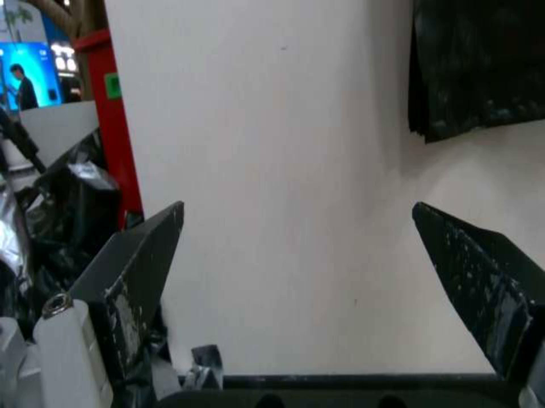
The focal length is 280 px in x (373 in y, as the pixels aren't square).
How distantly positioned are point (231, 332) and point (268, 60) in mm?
372

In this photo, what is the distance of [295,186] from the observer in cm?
45.4

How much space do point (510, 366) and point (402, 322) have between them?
1.490ft

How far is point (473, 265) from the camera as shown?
88 mm

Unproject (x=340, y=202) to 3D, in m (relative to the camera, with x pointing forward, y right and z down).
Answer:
(0.450, 0.109, -0.005)

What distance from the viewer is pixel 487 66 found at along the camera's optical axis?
0.339 metres

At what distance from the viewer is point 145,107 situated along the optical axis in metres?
0.464

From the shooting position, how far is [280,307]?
0.507 meters

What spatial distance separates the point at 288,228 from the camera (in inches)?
18.56

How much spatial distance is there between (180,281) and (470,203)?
19.74 inches

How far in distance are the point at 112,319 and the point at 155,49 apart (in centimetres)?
44.9

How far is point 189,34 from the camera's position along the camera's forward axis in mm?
427

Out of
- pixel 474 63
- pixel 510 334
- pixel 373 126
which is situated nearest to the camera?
pixel 510 334

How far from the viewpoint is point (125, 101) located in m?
0.468

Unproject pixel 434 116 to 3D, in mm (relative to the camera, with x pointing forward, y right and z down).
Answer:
(346, 201, -85)

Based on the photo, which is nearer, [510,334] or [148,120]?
[510,334]

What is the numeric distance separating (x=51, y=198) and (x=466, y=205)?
0.838m

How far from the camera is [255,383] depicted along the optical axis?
55.6cm

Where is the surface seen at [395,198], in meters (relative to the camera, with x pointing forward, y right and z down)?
(0.438, 0.193, -0.010)

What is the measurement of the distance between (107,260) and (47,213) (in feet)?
2.385

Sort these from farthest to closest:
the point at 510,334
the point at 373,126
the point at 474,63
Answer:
the point at 373,126
the point at 474,63
the point at 510,334

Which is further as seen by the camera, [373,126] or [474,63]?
[373,126]

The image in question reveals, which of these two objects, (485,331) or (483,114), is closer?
(485,331)
